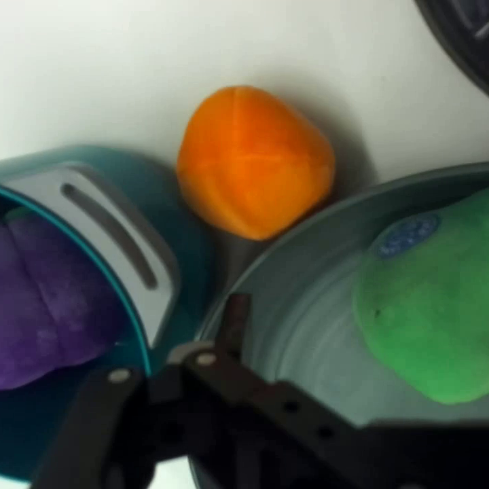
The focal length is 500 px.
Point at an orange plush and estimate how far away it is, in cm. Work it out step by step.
Location: (251, 162)
Edge pixels: (191, 117), (308, 211)
Apparent span = sqrt((308 - 191)^2 + (211 - 117)^2) = 150 px
Real span: about 5.3 cm
Distance from the camera = focal length * real span / apparent span = 500 * 5.3 / 150 = 17.7 cm
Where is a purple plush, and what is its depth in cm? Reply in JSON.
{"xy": [7, 305], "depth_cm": 17.4}
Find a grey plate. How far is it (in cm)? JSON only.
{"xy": [305, 327], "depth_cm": 22.0}
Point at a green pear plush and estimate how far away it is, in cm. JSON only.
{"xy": [462, 285], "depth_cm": 14.6}
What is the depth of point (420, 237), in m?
0.163
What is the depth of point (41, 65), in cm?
21.2
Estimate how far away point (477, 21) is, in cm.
9.3
